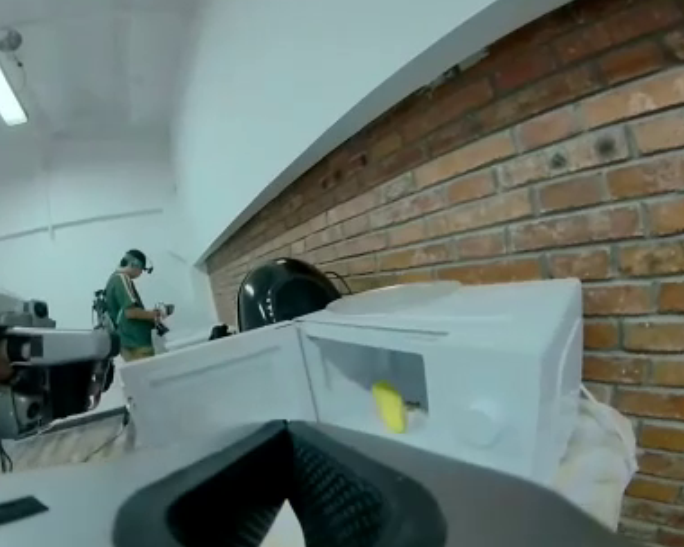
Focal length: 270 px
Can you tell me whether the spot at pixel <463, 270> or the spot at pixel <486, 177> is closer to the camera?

the spot at pixel <486, 177>

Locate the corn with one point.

<389, 407>

